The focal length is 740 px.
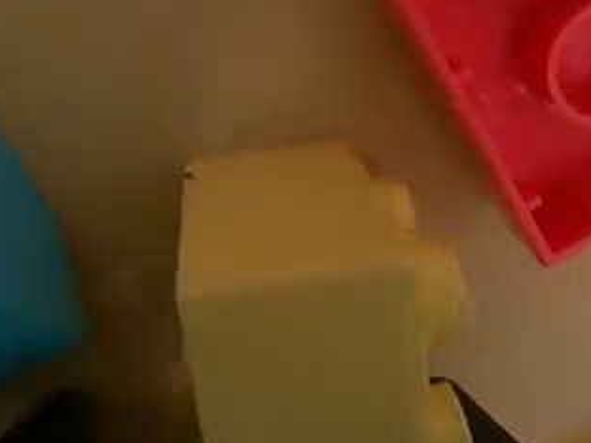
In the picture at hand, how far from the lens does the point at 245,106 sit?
0.084 meters

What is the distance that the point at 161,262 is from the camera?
3.57 inches

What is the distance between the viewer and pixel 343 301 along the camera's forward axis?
6.2 cm

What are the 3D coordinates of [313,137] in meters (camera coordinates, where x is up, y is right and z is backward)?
(0.010, 0.002, -0.087)

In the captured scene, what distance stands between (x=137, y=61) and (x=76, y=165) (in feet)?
0.048

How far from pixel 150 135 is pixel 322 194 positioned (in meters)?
0.024

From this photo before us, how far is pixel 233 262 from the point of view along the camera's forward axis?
6.3 centimetres

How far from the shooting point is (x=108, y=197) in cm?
8.7

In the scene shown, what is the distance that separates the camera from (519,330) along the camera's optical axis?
98mm

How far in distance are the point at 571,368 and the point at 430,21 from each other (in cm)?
5.1

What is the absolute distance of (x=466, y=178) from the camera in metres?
0.090

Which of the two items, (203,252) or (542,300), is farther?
(542,300)

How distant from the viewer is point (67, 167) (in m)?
0.085

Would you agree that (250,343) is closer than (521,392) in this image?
Yes

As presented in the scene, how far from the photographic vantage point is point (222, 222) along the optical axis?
0.070 metres

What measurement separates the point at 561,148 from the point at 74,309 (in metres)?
0.059

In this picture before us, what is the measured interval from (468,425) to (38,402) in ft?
0.165

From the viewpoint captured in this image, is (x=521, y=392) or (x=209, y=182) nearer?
(x=209, y=182)

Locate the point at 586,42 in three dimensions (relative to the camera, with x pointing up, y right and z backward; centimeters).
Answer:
(1.9, 3.1, -7.9)

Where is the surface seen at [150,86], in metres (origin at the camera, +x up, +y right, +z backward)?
(0.015, -0.016, -0.082)
